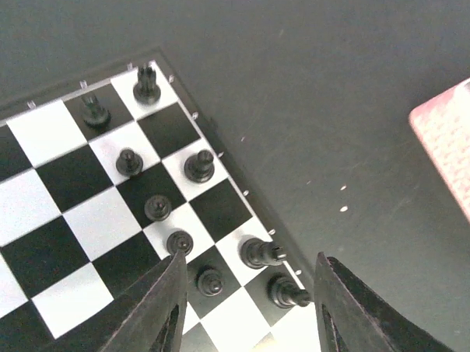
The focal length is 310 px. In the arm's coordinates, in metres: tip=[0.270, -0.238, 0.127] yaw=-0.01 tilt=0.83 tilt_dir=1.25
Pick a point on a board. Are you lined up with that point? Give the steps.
Board: at (78, 237)
Where the gripper would land if it went straight down: (202, 272)
Gap right in the picture ≈ -0.069 m
Gap up in the picture ≈ 0.017 m
Picture right, in the arm's axes = (cos(yaw), sin(yaw)) = (cos(-0.01), sin(-0.01)) = (1.000, -0.010)
Picture up, in the arm's axes = (-sin(yaw), cos(yaw)) = (0.010, 1.000)
Move = gap right × picture right + gap up × picture up = -0.069 × (1.000, -0.010) + 0.017 × (0.010, 1.000) = (-0.069, 0.018) m
New position = tip + move = (0.270, -0.238) + (-0.069, 0.018) = (0.201, -0.220) m
Length of the move = √((-0.069)² + 0.018²) = 0.071 m
Lined up (within 0.02 m)? 0.071 ≥ 0.02, so no
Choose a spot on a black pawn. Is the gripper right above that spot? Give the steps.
Black pawn: at (145, 89)
Where the gripper would land if it went straight down: (202, 272)
Gap right in the picture ≈ -0.044 m
Gap up in the picture ≈ 0.110 m
Picture right, in the arm's axes = (cos(yaw), sin(yaw)) = (cos(-0.01), sin(-0.01)) = (1.000, -0.010)
Picture up, in the arm's axes = (-sin(yaw), cos(yaw)) = (0.010, 1.000)
Move = gap right × picture right + gap up × picture up = -0.044 × (1.000, -0.010) + 0.110 × (0.010, 1.000) = (-0.043, 0.110) m
New position = tip + move = (0.270, -0.238) + (-0.043, 0.110) = (0.227, -0.128) m
Length of the move = √((-0.043)² + 0.110²) = 0.118 m
Lined up (within 0.02 m)? 0.118 ≥ 0.02, so no
